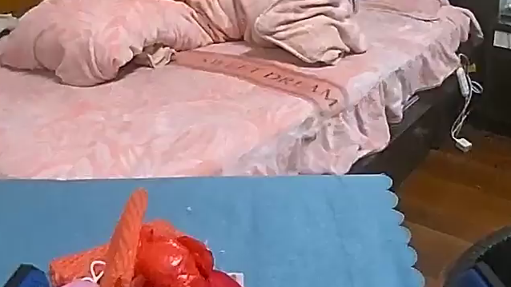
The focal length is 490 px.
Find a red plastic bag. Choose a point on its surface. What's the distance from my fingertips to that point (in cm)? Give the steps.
Where the fingertips would meet: at (253, 266), depth ≈ 13.1 cm
Red plastic bag: at (177, 266), depth ≈ 35.3 cm
Ahead = object depth − fingertip depth = 35.3 − 13.1 = 22.2 cm
Right of the fingertips ≈ -5.6 cm
Down from the fingertips ≈ 6.0 cm
Total distance = √(ahead² + right² + down²) = √(22.2² + (-5.6)² + 6.0²) = 23.7 cm
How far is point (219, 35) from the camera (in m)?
1.460
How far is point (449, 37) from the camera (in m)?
1.722
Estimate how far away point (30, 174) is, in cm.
76.9
